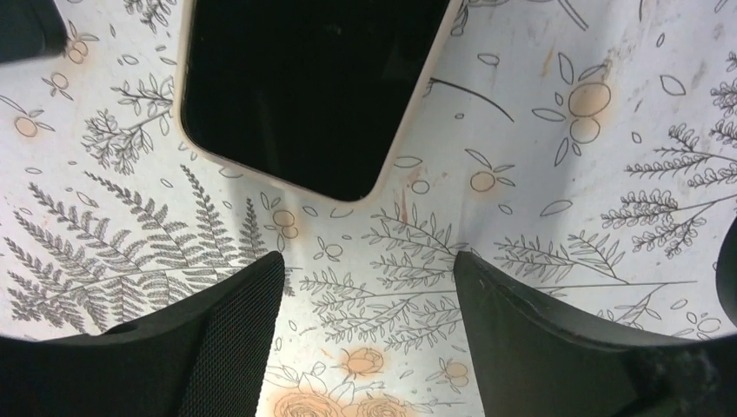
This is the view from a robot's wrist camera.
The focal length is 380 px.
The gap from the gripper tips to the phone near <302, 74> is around 2.9 inches.
